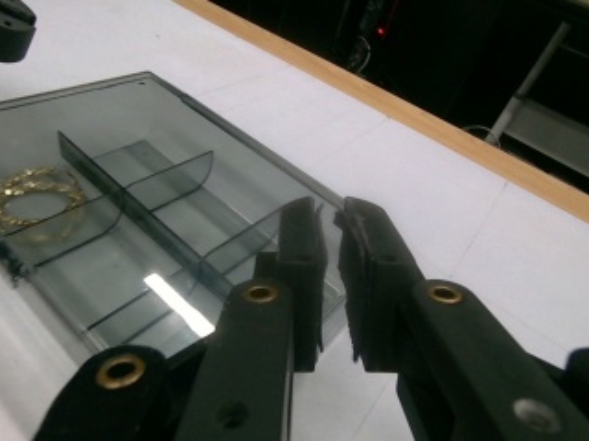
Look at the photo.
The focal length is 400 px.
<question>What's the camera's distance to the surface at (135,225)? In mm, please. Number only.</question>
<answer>208</answer>
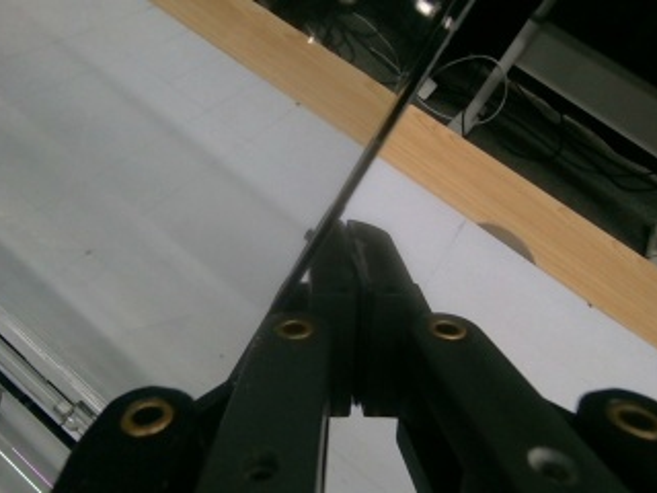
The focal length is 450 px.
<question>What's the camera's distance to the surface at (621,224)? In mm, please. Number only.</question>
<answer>1490</answer>
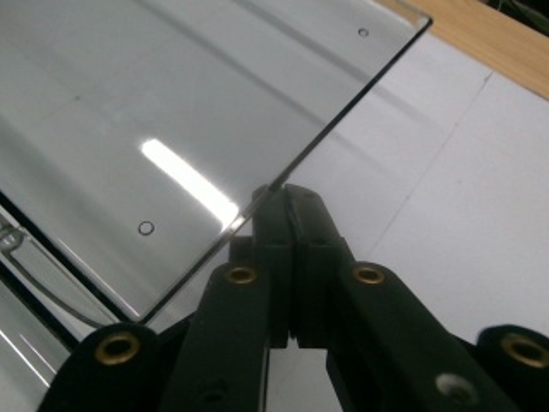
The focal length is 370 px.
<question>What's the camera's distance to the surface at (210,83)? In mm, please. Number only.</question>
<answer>155</answer>
